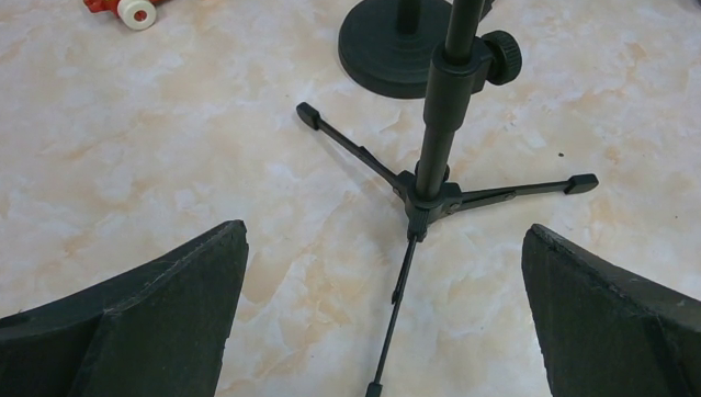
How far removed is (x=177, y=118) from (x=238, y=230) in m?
0.246

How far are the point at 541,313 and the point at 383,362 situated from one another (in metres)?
0.152

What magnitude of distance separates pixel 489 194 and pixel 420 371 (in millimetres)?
113

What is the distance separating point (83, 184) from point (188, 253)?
0.267 m

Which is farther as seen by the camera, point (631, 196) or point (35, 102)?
point (35, 102)

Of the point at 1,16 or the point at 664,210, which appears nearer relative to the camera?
the point at 664,210

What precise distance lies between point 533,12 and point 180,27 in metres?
0.308

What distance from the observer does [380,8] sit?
0.383 m

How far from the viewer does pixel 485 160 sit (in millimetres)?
334

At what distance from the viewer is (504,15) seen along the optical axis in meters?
0.400

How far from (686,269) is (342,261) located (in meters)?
0.220

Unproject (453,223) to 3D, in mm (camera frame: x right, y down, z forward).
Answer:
(69, 16, 313)

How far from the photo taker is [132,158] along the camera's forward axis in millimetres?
348

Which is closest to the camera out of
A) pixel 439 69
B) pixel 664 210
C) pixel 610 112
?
pixel 439 69

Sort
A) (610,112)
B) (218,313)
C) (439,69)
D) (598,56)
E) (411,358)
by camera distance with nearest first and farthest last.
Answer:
(218,313) < (439,69) < (411,358) < (610,112) < (598,56)

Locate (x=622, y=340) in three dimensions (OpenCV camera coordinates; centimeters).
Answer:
(5.0, 2.6, 8.4)

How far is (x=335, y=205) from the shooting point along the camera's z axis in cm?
32.3

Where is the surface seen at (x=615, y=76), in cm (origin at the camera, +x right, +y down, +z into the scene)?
(21.4, -9.8, 36.3)

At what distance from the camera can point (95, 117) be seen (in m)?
0.366

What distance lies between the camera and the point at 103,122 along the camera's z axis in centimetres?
36.4

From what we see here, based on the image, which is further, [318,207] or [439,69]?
[318,207]

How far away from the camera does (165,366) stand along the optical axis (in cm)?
10.0

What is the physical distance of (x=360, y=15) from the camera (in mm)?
382
